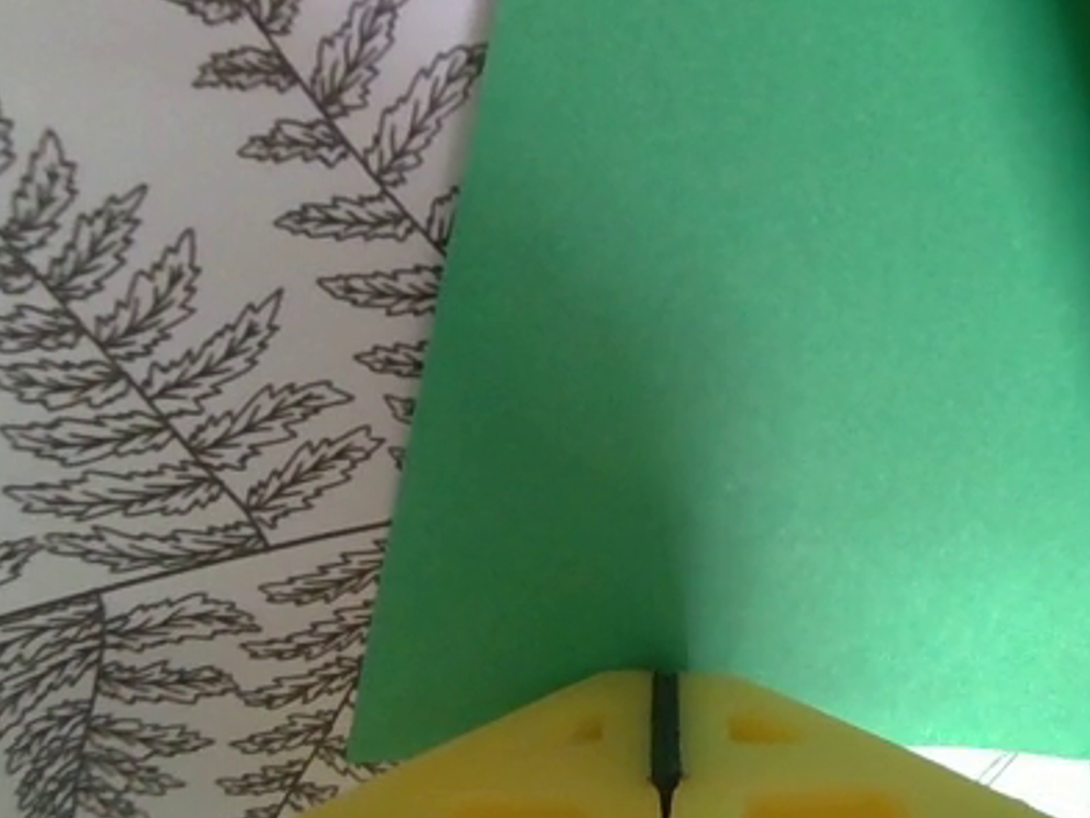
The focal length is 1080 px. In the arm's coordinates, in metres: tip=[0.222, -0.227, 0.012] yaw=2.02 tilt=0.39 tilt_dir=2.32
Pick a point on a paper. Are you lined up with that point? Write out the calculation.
Paper: pixel (827, 217)
Spot straight below the gripper: (660, 716)
Offset right in the picture ≈ 0.013 m
Offset up in the picture ≈ 0.044 m
Picture right, in the arm's axes = (cos(yaw), sin(yaw)) = (cos(2.02), sin(2.02)) = (-0.434, 0.901)
Picture up, in the arm's axes = (-sin(yaw), cos(yaw)) = (-0.901, -0.434)
Move = offset right · picture right + offset up · picture up = 0.013 · (-0.434, 0.901) + 0.044 · (-0.901, -0.434) = (-0.045, -0.007) m
Target = tip + move = (0.222, -0.227) + (-0.045, -0.007) = (0.177, -0.234) m
Length of the move = √((-0.045)² + (-0.007)²) = 0.046 m
Lined up (within 0.02 m)? 0.046 ≥ 0.02, so no
